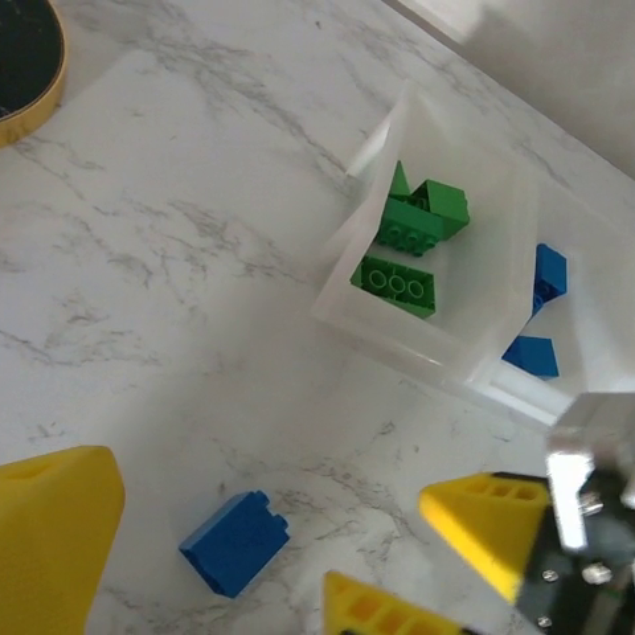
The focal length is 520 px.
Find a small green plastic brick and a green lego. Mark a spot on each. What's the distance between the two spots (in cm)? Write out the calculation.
Small green plastic brick: at (410, 230), depth ≈ 38.6 cm
Green lego: at (446, 201), depth ≈ 41.4 cm
Offset across the image ≈ 4.1 cm
Depth offset = 41.4 - 38.6 = 2.8 cm
Straight-line distance = sqrt(offset across the image^2 + depth offset^2) = sqrt(4.1^2 + 2.8^2) = 5.0 cm
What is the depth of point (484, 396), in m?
0.408
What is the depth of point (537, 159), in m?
0.571
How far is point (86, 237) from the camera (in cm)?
29.4
